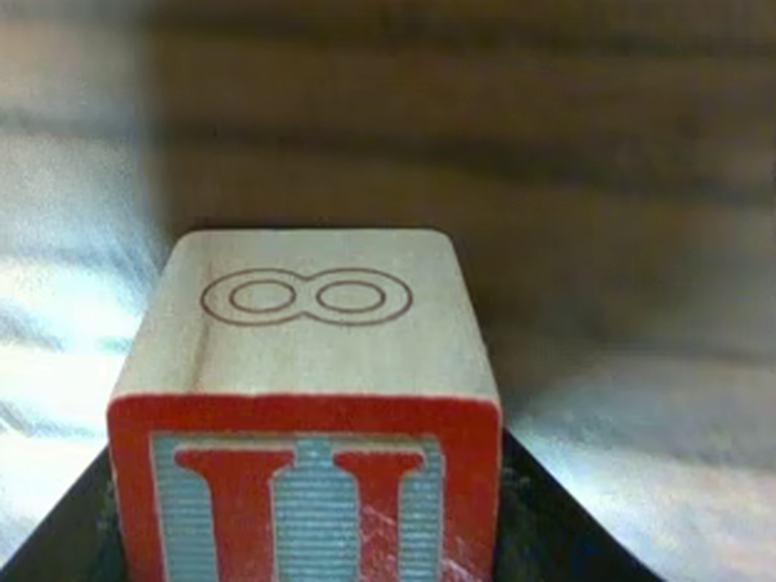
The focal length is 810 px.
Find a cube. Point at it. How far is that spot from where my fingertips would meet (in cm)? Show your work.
Where the fingertips would meet: pixel (283, 479), depth ≈ 9.5 cm
Cube: pixel (307, 419), depth ≈ 6.5 cm
Ahead = object depth − fingertip depth = 6.5 − 9.5 = -3.0 cm
Right of the fingertips ≈ 0.2 cm
Down from the fingertips ≈ -1.6 cm
Total distance = √(ahead² + right² + down²) = √((-3.0)² + 0.2² + (-1.6)²) = 3.4 cm
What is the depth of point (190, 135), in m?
0.086
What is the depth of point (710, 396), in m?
0.090
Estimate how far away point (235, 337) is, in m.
0.072
